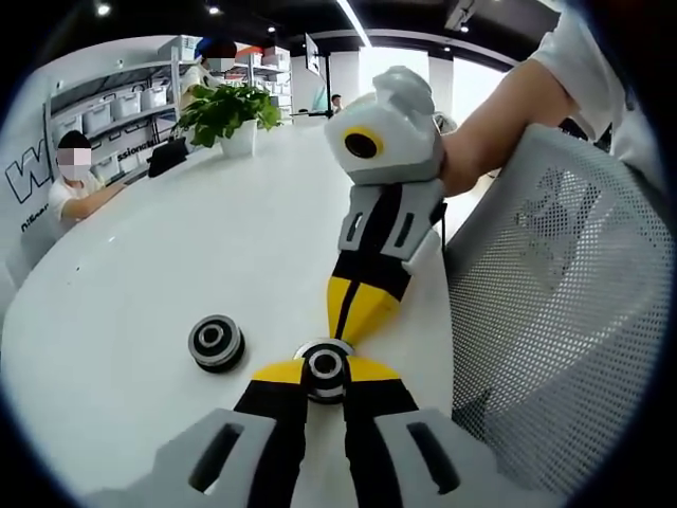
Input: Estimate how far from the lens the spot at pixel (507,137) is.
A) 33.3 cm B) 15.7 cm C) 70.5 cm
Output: B
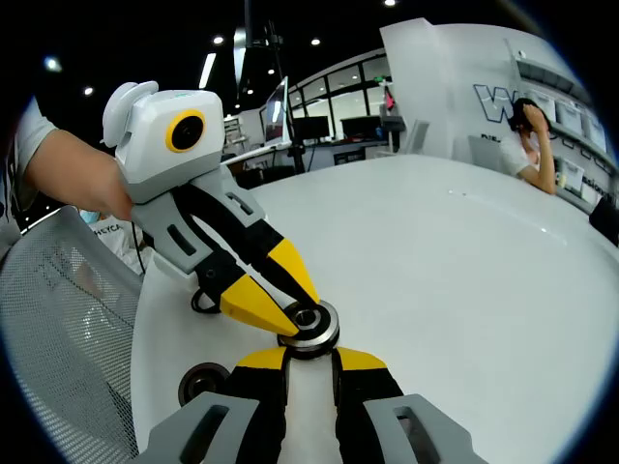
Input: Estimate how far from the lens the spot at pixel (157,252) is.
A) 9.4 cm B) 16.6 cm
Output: A
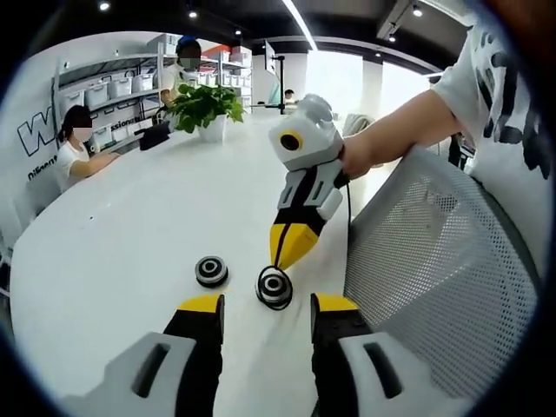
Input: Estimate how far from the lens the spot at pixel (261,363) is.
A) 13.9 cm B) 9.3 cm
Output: A
